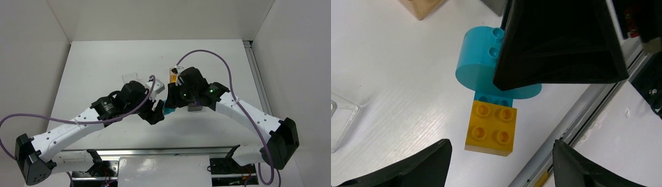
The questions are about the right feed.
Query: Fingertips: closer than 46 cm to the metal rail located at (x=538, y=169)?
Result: yes
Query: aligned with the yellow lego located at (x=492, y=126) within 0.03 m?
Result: yes
